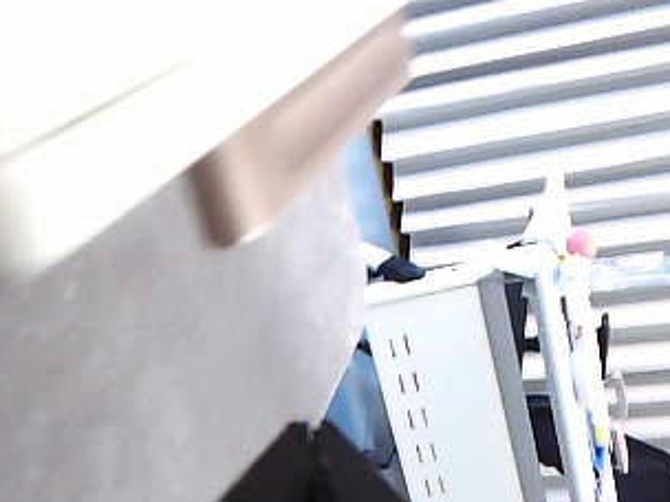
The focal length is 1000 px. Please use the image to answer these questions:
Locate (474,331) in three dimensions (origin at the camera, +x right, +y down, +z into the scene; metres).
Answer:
(0.271, 0.156, 1.946)

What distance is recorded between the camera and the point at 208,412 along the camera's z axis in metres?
0.55

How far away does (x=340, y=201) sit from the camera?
0.80 metres

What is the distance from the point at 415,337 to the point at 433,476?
0.32m

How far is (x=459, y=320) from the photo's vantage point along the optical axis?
6.386 feet

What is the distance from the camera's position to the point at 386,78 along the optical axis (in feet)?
0.82

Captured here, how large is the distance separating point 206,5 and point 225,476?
477 mm

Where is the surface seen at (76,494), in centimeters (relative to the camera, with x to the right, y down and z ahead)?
(-11.2, 10.5, 43.0)

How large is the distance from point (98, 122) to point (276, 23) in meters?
0.04

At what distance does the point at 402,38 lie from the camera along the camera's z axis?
0.866 ft

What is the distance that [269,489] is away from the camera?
4.30 inches

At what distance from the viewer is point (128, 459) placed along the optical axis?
47.3cm

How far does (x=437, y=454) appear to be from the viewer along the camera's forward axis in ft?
6.78

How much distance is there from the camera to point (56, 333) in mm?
429

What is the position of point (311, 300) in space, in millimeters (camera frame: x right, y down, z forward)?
(-17, 36, 719)

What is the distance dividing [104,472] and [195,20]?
36.9 cm
